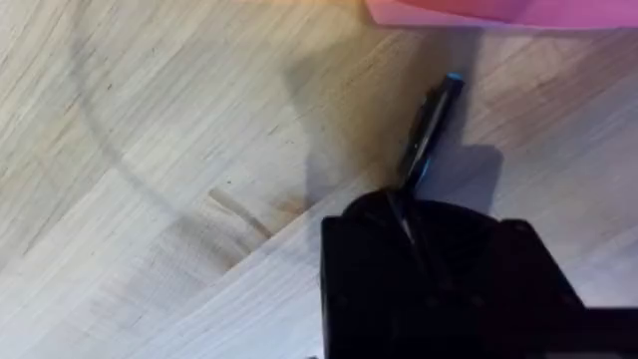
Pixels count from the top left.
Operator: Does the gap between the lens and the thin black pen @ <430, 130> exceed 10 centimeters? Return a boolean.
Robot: true
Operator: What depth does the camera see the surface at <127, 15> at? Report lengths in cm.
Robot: 17.4 centimeters
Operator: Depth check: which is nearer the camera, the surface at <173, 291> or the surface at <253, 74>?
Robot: the surface at <253, 74>
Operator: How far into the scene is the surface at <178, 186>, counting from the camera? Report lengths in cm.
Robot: 20.9 centimeters
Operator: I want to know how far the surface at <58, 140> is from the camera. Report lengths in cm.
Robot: 19.9 centimeters
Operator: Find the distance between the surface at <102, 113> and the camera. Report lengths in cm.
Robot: 19.3 centimeters
